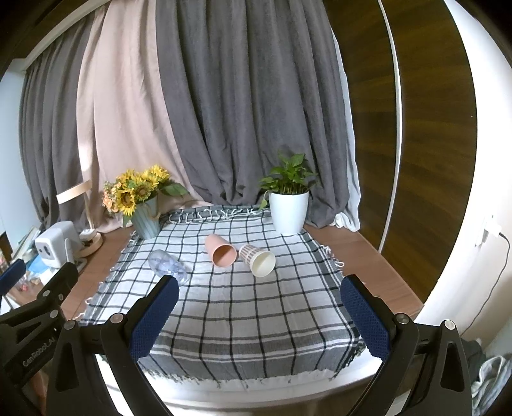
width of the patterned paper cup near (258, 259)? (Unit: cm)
About 6.5 cm.

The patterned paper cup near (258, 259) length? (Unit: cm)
About 9.9 cm.

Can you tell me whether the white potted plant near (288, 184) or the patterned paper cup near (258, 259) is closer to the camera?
The patterned paper cup.

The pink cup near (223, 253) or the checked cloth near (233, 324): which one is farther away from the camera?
The pink cup.

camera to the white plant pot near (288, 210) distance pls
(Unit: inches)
About 25.7 in.

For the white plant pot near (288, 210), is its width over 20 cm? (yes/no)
No.

